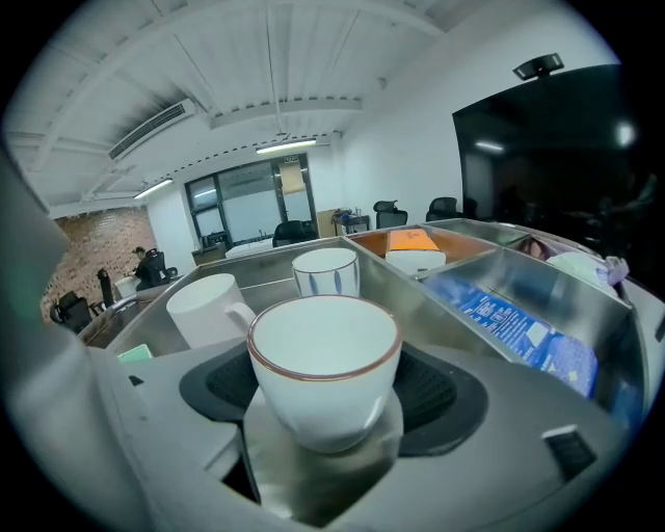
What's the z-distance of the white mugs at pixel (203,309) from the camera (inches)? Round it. 5 inches.
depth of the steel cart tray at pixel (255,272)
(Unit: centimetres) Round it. 32 centimetres.
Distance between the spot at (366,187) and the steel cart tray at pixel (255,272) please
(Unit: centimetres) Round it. 283 centimetres.
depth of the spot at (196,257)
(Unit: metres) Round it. 3.24 metres.
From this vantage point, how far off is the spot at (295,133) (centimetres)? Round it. 284 centimetres.
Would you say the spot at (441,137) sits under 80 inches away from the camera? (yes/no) Yes.
